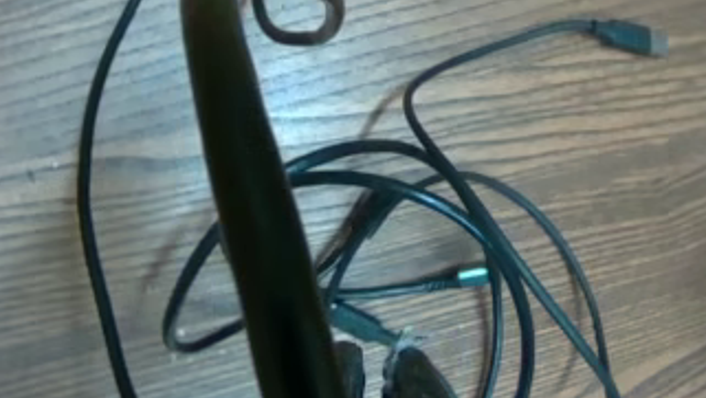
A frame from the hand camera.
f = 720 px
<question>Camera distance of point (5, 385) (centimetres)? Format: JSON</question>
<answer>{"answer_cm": 29.9}</answer>
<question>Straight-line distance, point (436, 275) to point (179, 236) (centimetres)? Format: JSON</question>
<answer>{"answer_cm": 12.0}</answer>
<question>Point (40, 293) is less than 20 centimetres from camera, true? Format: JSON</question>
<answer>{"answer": false}</answer>
